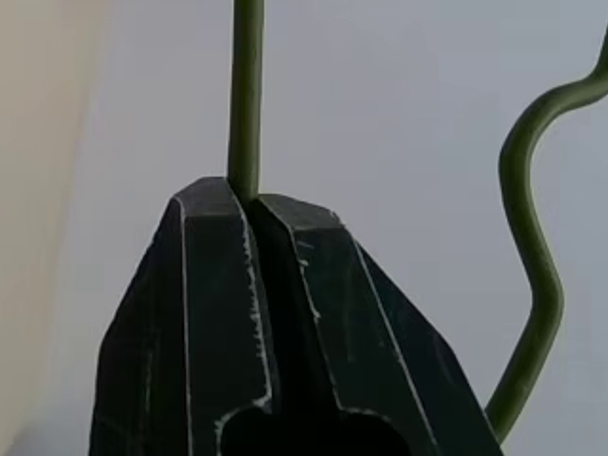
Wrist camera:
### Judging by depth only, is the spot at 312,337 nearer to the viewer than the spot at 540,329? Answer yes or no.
Yes

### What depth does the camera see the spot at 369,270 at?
I'd estimate 0.074 m.

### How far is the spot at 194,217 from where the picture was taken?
Roughly 0.076 m from the viewpoint.

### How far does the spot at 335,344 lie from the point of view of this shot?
I'd say 0.065 m.

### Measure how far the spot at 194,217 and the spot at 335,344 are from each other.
Just about 0.020 m.

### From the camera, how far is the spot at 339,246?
0.075 m.

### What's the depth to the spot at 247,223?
0.078 m or so.

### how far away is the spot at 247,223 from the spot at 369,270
That's roughly 0.013 m.

